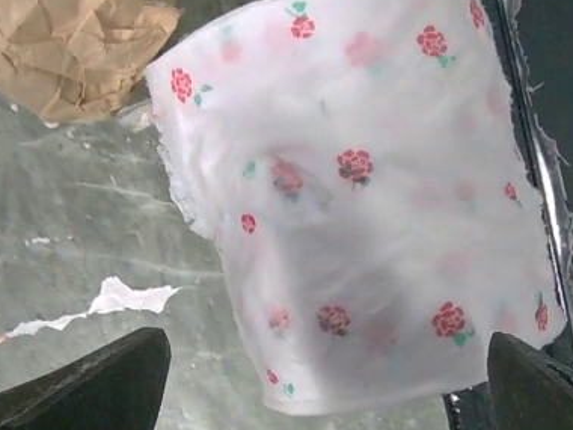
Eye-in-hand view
- farther from camera: the spot at pixel [318, 323] than the spot at pixel [47, 211]?
[A] No
[B] Yes
- A
- farther from camera: the spot at pixel [468, 411] than the spot at pixel [134, 17]?
[A] No
[B] Yes
- B
- farther from camera: the spot at pixel [321, 420] than the spot at pixel [116, 24]?
[A] No
[B] Yes
- B
